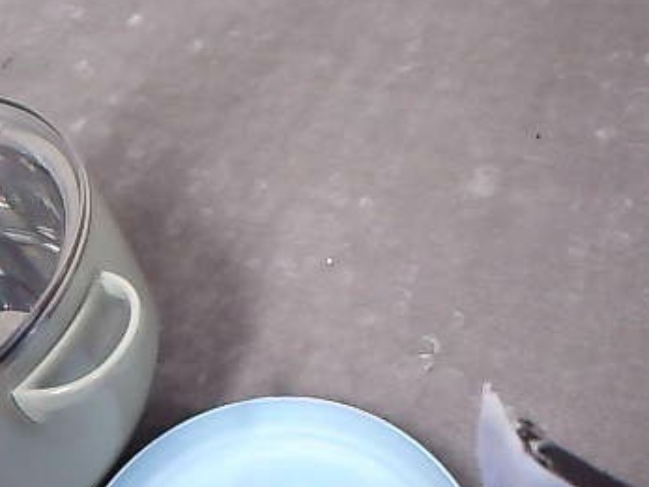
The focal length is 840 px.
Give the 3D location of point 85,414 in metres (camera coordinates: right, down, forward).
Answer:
(-0.110, 0.079, 0.377)

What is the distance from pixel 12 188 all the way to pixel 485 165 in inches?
11.65

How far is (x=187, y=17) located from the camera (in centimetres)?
72.8

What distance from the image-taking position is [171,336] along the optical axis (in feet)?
1.639

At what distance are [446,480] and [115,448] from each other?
0.527 ft

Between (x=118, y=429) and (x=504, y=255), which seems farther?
(x=504, y=255)

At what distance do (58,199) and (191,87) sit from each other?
24.2cm

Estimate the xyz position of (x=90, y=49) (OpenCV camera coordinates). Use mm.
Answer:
(-202, -168, 719)

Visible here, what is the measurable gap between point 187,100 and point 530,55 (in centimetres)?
25.4

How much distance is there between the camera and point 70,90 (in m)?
0.682

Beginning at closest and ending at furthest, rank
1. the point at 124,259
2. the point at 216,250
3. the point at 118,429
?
1. the point at 118,429
2. the point at 124,259
3. the point at 216,250

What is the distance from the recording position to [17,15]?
2.538 ft

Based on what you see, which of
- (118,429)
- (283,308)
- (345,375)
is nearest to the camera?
(118,429)

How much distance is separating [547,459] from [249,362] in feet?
1.232

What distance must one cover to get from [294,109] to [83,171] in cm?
23.7

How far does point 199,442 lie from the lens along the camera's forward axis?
16.98 inches

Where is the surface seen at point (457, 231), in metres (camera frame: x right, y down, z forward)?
(0.080, -0.007, 0.526)

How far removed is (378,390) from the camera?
0.459 meters

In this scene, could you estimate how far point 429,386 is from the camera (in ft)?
1.496

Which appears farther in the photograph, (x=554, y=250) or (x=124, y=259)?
(x=554, y=250)

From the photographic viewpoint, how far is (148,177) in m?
0.599

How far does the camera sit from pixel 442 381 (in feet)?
1.500
